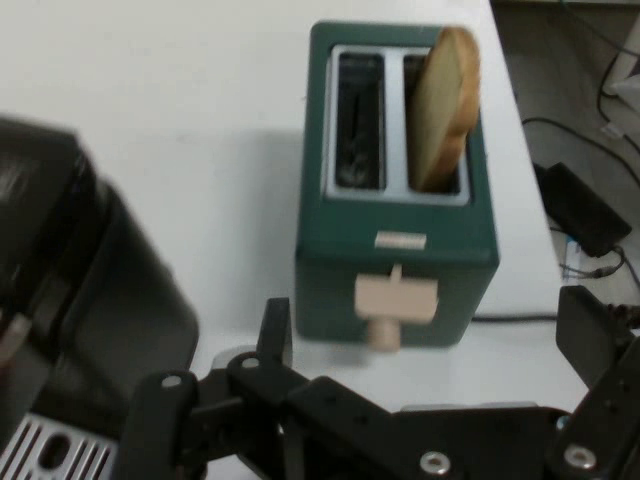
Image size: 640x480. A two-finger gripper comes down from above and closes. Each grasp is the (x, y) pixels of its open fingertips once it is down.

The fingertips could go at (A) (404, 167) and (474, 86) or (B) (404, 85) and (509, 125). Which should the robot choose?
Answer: B

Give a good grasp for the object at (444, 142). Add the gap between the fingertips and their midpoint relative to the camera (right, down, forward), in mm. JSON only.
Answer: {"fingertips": [[372, 122], [509, 128]], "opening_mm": 89, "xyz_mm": [78, -74, 393]}

